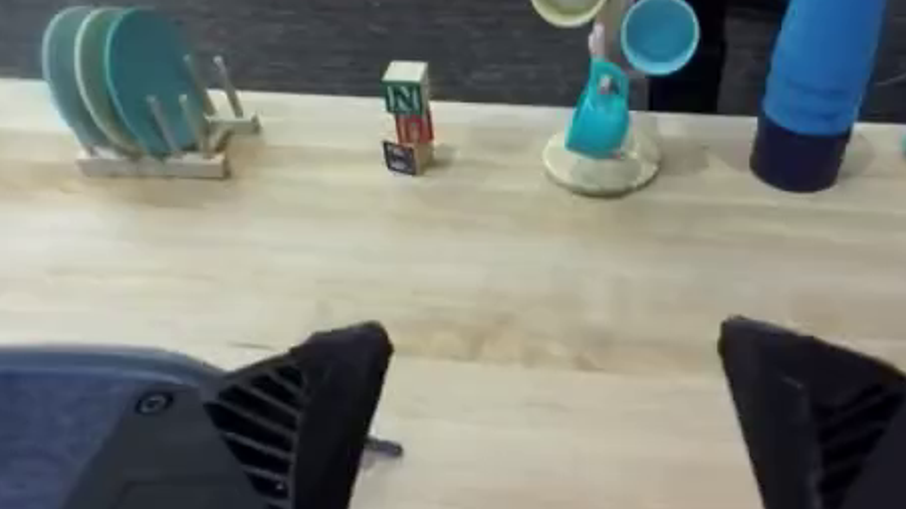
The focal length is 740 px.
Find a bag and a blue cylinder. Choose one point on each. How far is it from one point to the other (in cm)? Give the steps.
Bag: pixel (19, 427), depth ≈ 36.5 cm
Blue cylinder: pixel (832, 55), depth ≈ 52.3 cm
Offset in the image plane ≈ 52.1 cm
Depth offset = 52.3 - 36.5 = 15.8 cm
Straight-line distance = √(offset in the image plane² + depth offset²) = √(52.1² + 15.8²) = 54.4 cm
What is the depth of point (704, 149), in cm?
64.9
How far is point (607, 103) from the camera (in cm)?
53.7
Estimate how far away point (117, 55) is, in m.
0.56
